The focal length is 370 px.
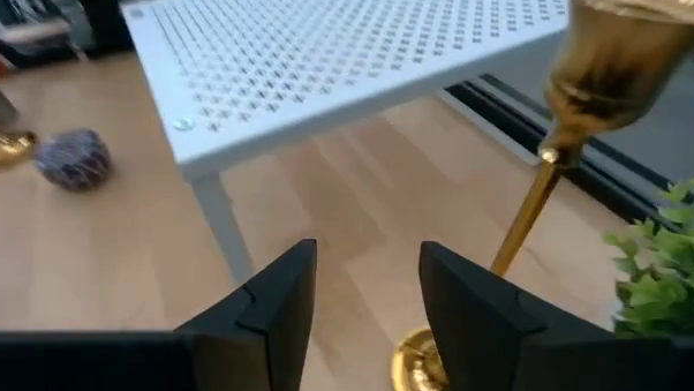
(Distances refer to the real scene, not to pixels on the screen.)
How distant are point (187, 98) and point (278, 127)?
61mm

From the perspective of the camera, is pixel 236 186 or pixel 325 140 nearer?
pixel 236 186

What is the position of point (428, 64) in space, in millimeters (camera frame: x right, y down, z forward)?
(48, -78, 223)

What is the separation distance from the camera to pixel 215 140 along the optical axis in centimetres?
18.0

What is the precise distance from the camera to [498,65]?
0.239 metres

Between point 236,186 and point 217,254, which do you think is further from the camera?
point 236,186

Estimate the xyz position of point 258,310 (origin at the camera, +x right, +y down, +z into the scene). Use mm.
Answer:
(-15, 20, 65)

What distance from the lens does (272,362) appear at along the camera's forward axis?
0.202ft

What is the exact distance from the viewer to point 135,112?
1.533ft

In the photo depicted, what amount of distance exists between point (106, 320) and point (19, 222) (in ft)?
0.532

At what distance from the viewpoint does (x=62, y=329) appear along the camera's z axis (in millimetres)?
275

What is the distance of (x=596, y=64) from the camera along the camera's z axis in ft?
0.231

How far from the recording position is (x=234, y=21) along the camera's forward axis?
277 mm

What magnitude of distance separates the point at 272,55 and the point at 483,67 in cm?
13.3

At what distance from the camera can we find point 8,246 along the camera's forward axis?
1.078ft

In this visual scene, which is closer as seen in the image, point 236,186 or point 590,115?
point 590,115

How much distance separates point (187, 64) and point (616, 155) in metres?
0.397

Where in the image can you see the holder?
(552, 171)
